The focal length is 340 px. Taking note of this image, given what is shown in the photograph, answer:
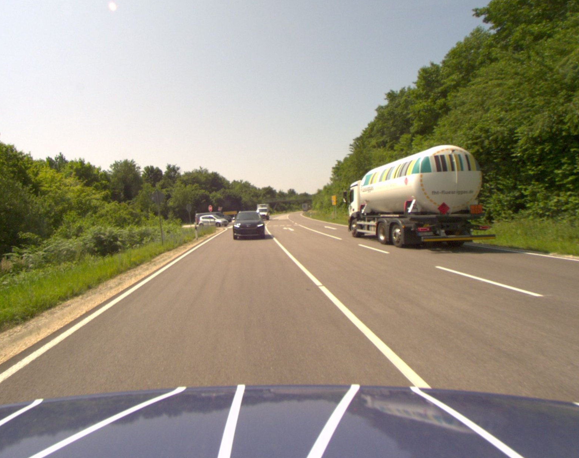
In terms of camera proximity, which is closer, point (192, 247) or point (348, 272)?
point (348, 272)

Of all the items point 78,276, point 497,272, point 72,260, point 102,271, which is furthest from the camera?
point 72,260

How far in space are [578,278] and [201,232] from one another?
20.8 metres

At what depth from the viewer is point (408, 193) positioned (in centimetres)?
1266

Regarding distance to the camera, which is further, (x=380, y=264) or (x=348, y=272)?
(x=380, y=264)

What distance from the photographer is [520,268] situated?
9856 mm

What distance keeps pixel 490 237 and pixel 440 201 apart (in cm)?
181

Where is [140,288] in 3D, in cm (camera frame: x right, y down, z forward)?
(-350, 139, 743)

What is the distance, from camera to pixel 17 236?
1433 centimetres

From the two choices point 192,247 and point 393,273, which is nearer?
point 393,273

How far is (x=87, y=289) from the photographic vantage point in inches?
290

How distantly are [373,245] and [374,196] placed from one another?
219 cm

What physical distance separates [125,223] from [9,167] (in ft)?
27.4

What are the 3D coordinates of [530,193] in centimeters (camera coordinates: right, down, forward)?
(1121, -174, 1787)

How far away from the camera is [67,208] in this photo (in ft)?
69.3

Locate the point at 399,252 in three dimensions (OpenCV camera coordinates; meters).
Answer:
(3.94, 0.84, 13.39)

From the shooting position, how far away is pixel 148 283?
801 cm

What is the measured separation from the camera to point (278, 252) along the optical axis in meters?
14.1

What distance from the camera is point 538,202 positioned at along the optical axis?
1779cm

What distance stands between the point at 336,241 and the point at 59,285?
1361 centimetres

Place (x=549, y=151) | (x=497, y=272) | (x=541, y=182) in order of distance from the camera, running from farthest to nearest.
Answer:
1. (x=541, y=182)
2. (x=549, y=151)
3. (x=497, y=272)

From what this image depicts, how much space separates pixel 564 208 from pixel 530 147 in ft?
11.0

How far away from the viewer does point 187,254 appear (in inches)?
545
